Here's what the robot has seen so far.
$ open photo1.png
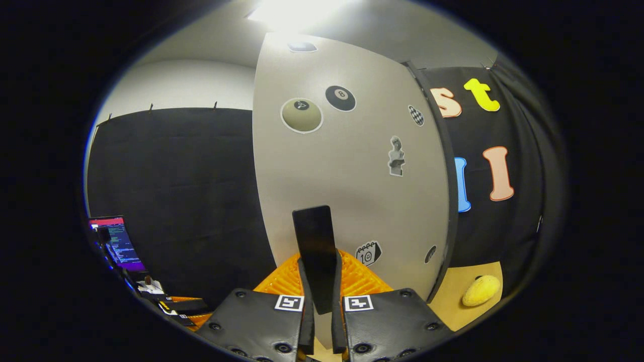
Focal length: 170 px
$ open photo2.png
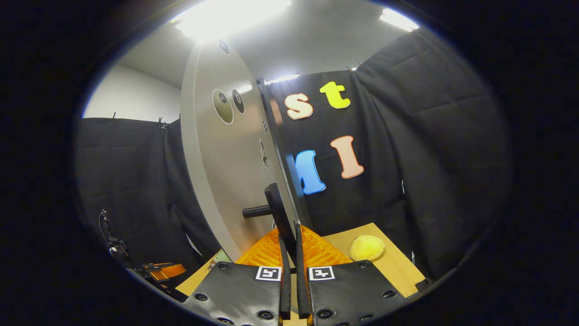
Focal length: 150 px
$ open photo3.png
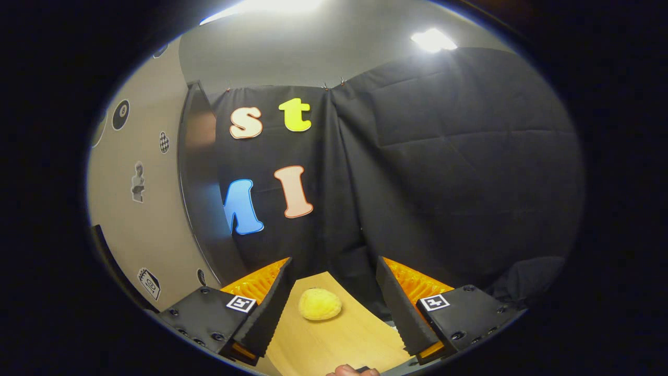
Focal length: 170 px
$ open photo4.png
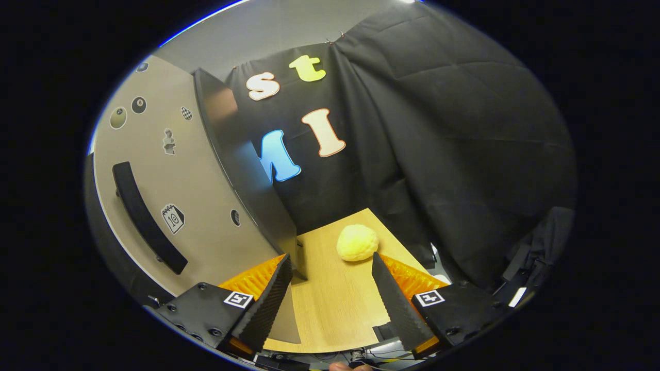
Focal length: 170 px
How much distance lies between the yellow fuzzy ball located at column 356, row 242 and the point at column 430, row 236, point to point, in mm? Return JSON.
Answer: {"answer_mm": 556}
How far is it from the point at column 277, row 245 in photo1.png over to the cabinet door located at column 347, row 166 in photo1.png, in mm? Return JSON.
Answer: {"answer_mm": 107}
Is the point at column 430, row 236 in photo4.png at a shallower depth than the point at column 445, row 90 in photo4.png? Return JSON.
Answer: {"answer": false}
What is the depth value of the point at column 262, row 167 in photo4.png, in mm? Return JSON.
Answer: {"answer_mm": 647}
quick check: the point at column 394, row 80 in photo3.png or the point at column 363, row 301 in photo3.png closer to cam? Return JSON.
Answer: {"answer": "point at column 394, row 80 in photo3.png"}
